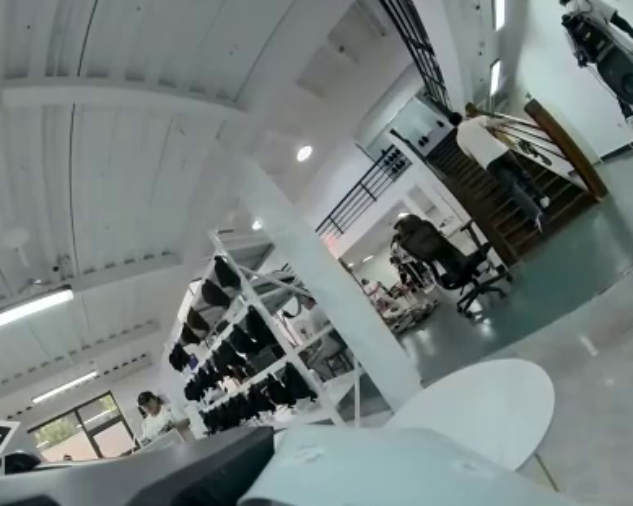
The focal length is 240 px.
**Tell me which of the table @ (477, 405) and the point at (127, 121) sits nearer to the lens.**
the table @ (477, 405)

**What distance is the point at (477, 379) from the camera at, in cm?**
approximately 60.6 centimeters

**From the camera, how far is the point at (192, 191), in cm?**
approximately 241.0 centimeters

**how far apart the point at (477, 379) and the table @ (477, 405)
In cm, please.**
approximately 12.0 centimeters

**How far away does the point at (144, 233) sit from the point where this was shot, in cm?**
approximately 231.5 centimeters

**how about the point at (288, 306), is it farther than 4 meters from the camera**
nope

